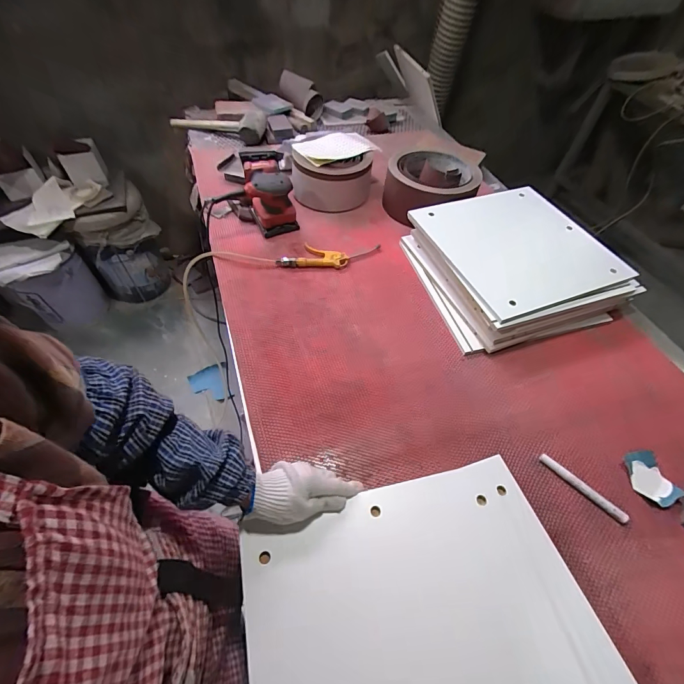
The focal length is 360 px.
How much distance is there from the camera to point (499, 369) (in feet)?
2.403

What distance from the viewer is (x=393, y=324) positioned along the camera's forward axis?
80.4 centimetres

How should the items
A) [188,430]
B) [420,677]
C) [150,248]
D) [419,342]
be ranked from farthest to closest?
[150,248], [419,342], [420,677], [188,430]

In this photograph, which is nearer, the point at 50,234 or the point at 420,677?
the point at 420,677

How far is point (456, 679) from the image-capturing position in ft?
1.513

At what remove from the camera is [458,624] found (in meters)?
0.493

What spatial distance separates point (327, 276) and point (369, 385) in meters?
0.317

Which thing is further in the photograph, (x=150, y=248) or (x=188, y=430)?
(x=150, y=248)

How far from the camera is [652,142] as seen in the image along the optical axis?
5.960 feet

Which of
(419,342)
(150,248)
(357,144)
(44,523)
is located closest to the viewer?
(44,523)

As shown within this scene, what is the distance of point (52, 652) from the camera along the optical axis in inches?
7.02

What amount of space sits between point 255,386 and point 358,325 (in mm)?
257

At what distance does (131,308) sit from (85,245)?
0.362 m

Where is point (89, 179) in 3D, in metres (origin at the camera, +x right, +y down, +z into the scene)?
(-0.982, -0.633, 1.397)

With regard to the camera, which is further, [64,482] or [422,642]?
[422,642]

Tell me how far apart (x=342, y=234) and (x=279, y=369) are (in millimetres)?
483

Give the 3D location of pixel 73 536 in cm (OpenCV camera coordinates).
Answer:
(-15.9, 11.5, 21.2)

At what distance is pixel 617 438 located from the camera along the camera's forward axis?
0.662m

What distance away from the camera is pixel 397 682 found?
0.472 metres

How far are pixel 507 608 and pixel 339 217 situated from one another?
3.111ft

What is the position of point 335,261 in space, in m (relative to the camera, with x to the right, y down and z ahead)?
(-0.017, -0.202, 0.896)

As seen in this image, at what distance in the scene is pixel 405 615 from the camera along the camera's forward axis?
20.11 inches

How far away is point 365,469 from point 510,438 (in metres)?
0.269
